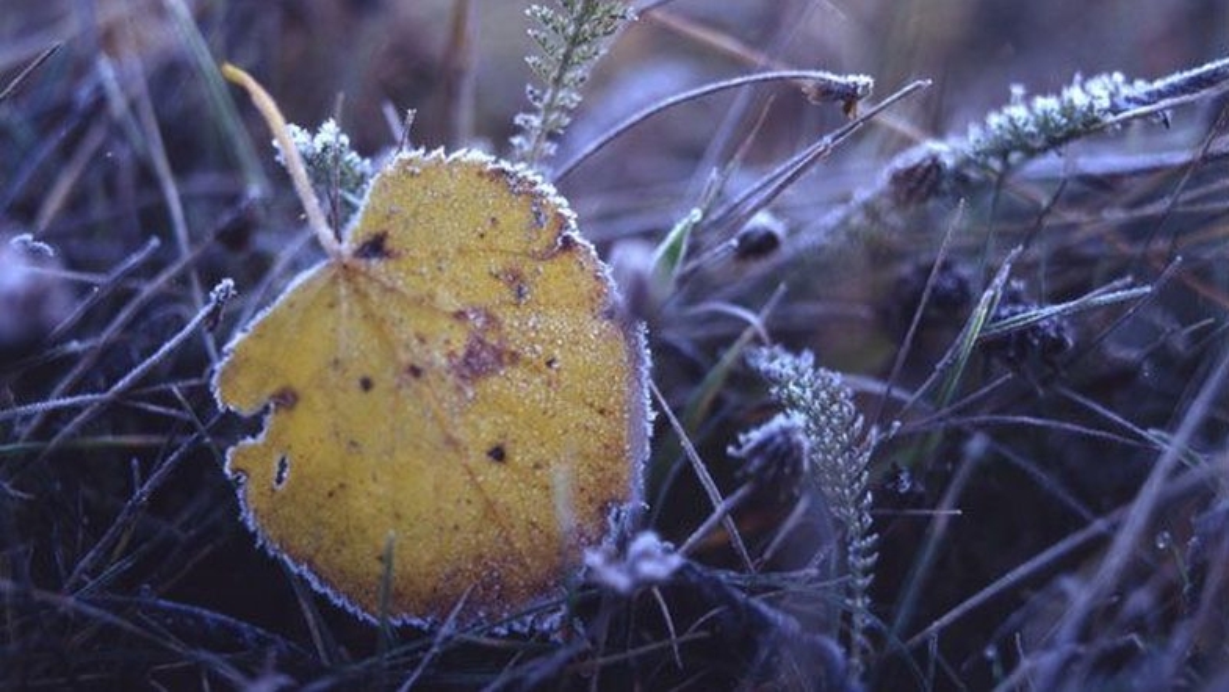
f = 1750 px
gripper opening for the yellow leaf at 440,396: 5.1 centimeters.
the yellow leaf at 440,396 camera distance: 20.9 centimeters.
